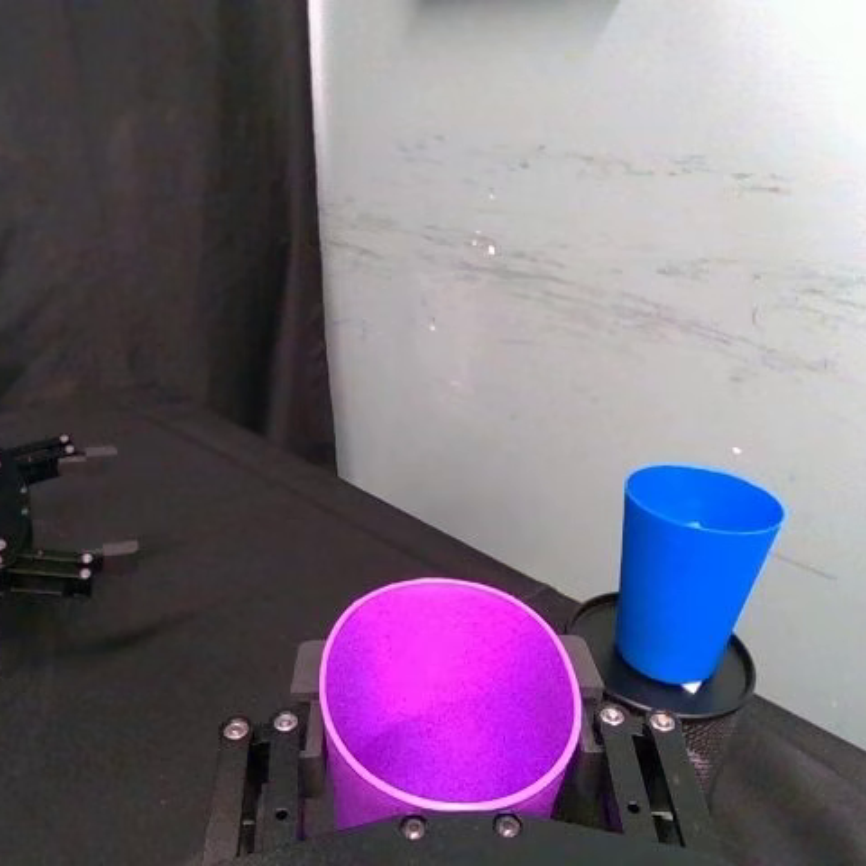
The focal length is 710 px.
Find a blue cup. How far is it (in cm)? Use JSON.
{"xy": [702, 590], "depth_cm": 28.1}
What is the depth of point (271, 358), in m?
1.014
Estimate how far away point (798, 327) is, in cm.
60.5
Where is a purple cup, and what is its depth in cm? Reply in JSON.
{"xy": [450, 693], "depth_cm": 16.7}
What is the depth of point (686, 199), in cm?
64.6
